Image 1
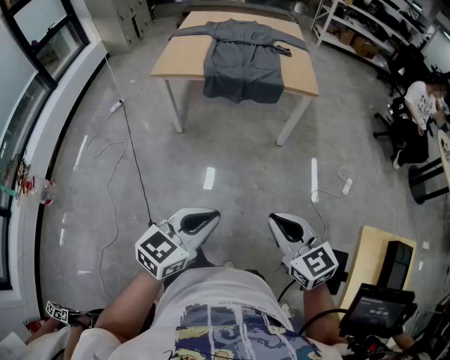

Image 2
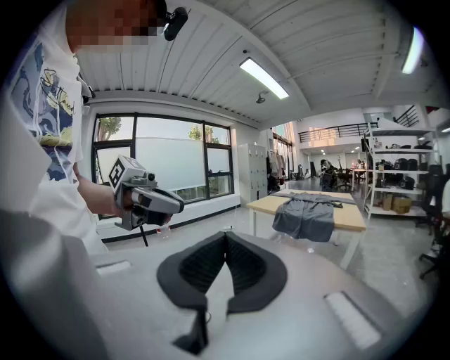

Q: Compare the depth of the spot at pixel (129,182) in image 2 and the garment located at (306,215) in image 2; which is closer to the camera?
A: the spot at pixel (129,182) in image 2
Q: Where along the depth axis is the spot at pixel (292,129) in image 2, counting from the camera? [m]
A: 4.96 m
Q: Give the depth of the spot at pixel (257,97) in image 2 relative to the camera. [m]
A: 2.13 m
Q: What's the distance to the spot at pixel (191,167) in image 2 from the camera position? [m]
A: 2.55 m
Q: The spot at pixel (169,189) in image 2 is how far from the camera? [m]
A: 2.24 m
